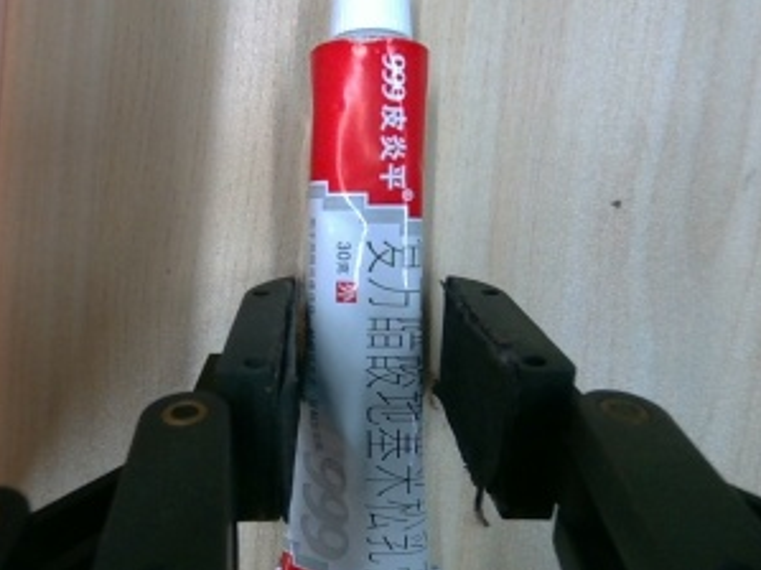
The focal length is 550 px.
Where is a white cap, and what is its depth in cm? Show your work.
Location: (360, 8)
Edges: (334, 7), (408, 7)
Size in the image = 408 - 334 = 74 px
True size ≈ 1.1 cm
Distance from the camera = focal length · true size / size in the image = 550 · 1.1 / 74 = 8.2 cm
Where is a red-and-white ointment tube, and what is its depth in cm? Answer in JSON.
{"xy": [357, 517], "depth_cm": 9.0}
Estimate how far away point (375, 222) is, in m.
0.082
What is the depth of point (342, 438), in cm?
8.8
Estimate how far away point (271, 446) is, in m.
0.065
